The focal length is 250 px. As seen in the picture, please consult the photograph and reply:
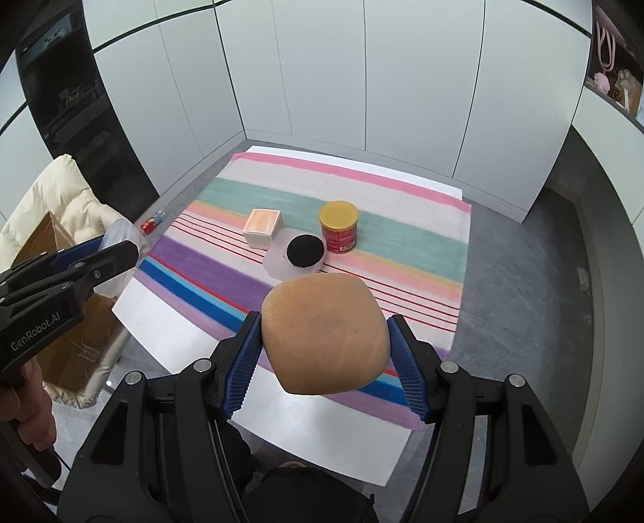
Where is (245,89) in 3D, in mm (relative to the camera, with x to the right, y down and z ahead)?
(-477, -1001, 1221)

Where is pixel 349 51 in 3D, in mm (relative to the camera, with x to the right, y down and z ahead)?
(112, -866, 797)

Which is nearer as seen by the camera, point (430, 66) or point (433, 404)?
point (433, 404)

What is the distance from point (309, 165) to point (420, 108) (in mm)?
696

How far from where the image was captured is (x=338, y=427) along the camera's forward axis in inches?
9.45

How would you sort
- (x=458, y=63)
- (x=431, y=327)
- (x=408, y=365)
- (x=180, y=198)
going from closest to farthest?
1. (x=408, y=365)
2. (x=431, y=327)
3. (x=458, y=63)
4. (x=180, y=198)

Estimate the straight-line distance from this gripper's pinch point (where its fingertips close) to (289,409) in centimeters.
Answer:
20.4

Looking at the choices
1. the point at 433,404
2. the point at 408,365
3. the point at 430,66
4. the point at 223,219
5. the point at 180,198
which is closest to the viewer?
the point at 433,404

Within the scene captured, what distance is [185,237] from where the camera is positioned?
43.5 cm

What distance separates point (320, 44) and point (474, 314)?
128.4 centimetres

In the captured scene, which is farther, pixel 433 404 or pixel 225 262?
pixel 225 262

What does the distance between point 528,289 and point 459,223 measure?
28.85 inches

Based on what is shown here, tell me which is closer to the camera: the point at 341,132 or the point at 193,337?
the point at 193,337

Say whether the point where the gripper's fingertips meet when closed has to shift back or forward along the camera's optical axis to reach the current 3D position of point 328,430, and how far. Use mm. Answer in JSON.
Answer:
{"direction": "forward", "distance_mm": 109}

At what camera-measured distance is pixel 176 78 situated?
88.9 cm

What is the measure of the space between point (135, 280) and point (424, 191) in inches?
23.81

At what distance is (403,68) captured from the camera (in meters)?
0.75

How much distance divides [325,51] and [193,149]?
0.92 m

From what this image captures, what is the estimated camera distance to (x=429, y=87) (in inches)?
30.18

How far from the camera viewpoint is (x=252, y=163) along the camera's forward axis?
1.839 feet

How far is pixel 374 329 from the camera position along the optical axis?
10.5cm

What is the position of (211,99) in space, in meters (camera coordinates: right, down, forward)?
(-0.666, -0.918, 1.164)

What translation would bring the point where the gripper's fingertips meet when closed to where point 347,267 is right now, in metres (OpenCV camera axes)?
(0.035, -0.015, 0.240)

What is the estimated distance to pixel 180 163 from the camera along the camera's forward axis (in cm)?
119.6

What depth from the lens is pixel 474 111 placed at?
73.5 cm

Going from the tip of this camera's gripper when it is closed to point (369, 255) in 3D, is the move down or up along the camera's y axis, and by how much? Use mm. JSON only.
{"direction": "up", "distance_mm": 34}

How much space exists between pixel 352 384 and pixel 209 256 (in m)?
0.37
